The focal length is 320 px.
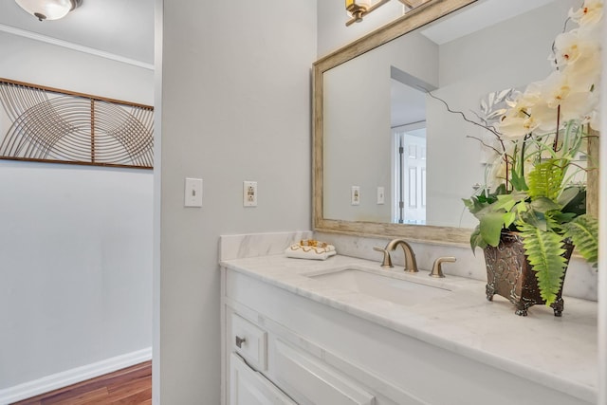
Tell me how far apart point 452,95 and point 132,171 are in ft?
7.19

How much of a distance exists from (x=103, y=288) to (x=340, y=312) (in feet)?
6.92

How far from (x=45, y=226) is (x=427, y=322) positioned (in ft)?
7.68

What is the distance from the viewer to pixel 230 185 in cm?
142

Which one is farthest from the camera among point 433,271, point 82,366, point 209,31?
point 82,366

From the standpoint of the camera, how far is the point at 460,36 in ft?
3.69

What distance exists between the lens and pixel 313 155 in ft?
5.52

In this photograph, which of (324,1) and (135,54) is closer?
(324,1)

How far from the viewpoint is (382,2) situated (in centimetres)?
126

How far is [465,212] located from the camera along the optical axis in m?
1.10

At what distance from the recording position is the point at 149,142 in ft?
8.13

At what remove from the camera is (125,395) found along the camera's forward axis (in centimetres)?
203

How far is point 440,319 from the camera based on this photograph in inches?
27.1

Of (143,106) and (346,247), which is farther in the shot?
(143,106)

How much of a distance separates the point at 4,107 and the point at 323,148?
6.32ft

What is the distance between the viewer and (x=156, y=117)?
1.27 meters

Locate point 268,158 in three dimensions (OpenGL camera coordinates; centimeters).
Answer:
(-16, 21, -154)

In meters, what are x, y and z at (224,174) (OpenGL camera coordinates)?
(-0.34, 0.12, -1.40)

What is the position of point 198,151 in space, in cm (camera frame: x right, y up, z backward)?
(-43, 21, -133)

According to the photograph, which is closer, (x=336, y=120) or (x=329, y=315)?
(x=329, y=315)

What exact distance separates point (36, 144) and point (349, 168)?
6.42ft

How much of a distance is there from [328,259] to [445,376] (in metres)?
0.86

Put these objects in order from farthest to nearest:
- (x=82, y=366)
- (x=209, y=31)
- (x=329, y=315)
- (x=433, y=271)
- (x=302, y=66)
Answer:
(x=82, y=366)
(x=302, y=66)
(x=209, y=31)
(x=433, y=271)
(x=329, y=315)
